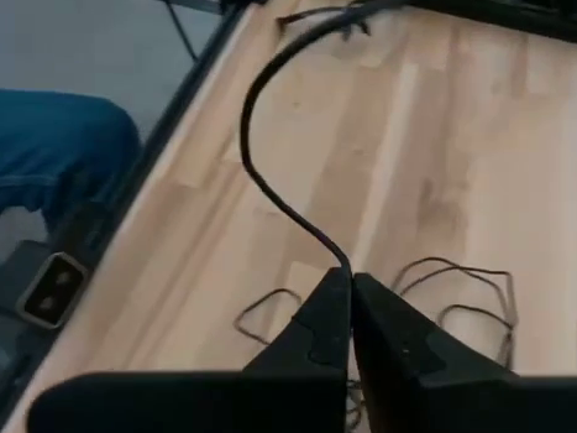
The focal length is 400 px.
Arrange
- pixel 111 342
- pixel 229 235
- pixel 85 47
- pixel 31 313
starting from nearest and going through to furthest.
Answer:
pixel 31 313 → pixel 111 342 → pixel 229 235 → pixel 85 47

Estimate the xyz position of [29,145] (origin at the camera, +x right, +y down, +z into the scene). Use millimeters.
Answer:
(-327, -90, 525)

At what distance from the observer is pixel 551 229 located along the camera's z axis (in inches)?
12.71

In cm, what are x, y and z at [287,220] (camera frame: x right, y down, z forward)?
(0.0, 0.4, 32.8)

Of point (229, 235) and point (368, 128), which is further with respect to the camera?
point (368, 128)

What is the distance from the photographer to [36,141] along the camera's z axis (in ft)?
1.724

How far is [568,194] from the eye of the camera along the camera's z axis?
0.338 metres

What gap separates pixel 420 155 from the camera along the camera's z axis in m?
0.359

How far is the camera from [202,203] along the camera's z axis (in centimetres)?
33.6

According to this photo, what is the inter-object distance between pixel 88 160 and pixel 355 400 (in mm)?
458

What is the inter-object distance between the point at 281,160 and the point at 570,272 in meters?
0.256

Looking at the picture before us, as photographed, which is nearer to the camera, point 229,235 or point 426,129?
point 229,235

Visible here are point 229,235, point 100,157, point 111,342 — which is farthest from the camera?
point 100,157

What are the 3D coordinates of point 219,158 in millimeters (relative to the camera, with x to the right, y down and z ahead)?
(-60, -51, 357)

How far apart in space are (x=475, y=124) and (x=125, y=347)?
0.356 m

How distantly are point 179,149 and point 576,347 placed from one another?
0.355 m

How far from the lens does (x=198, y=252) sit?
315 mm

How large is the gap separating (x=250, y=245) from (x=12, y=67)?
5.116 feet

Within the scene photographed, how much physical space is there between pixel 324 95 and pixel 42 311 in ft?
0.958

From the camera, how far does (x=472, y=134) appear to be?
0.370 meters

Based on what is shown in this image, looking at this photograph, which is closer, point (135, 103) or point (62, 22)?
point (135, 103)

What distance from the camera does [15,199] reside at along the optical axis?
54.9 cm

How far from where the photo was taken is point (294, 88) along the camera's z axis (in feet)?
1.300
